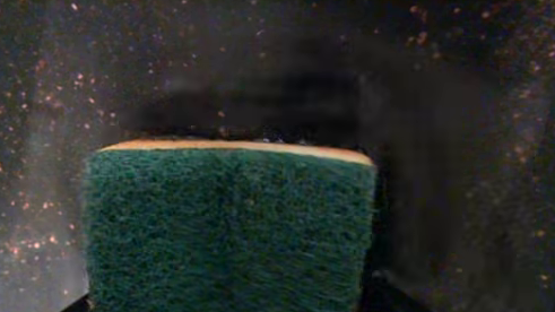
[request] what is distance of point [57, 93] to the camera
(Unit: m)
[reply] 0.095 metres
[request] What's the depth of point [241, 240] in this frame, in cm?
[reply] 7.6 centimetres
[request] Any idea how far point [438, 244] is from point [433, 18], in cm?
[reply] 5.6 centimetres
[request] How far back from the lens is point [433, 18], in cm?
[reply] 9.3 centimetres
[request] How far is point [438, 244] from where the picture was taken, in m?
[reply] 0.096 metres
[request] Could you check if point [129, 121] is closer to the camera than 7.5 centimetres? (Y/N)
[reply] N
